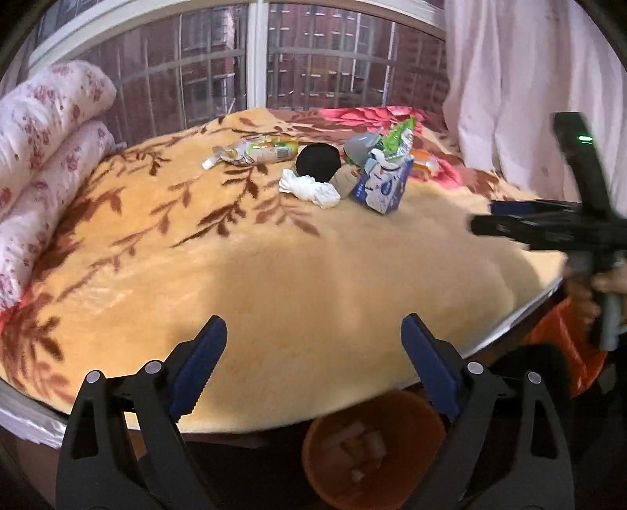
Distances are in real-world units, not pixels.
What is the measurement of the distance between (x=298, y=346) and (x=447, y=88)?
3.844 feet

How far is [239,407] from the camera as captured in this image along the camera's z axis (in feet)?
0.463

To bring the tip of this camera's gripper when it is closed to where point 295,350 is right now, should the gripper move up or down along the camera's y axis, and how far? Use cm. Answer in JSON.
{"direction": "down", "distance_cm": 3.3}

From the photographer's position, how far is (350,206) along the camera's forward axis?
12.97 inches

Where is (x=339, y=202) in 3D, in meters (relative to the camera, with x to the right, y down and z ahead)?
(0.034, -0.076, 0.337)

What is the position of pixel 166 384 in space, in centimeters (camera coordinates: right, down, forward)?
(-5.1, 4.4, 6.3)

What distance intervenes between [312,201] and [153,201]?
0.793 ft

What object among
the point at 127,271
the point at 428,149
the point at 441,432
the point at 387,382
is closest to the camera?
the point at 387,382

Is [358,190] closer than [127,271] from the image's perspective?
No

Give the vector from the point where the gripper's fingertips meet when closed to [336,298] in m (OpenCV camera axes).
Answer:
(0.018, 0.001, 0.066)

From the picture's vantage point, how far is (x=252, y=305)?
0.186 meters

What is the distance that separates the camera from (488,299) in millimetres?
199

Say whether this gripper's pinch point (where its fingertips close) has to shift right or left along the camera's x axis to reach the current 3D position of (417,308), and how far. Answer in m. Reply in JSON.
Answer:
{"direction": "right", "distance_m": 0.089}

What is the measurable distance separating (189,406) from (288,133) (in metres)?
0.563

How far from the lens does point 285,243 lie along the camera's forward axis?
24.7 cm

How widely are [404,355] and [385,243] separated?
0.410 feet

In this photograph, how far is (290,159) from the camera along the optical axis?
408 millimetres

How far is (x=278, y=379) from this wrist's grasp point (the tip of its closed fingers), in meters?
0.061

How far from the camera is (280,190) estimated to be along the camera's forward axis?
33.5cm

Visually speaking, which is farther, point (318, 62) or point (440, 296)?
point (318, 62)

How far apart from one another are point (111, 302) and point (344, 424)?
0.529 metres

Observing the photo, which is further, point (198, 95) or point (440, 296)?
point (198, 95)

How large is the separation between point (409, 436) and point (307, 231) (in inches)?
18.33

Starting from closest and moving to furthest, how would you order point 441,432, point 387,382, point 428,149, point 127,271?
point 387,382 < point 127,271 < point 441,432 < point 428,149

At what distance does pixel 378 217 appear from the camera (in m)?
0.310

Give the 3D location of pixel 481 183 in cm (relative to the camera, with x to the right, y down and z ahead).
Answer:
(39.5, -17.3, 45.9)

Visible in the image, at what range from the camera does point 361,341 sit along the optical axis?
0.566 feet
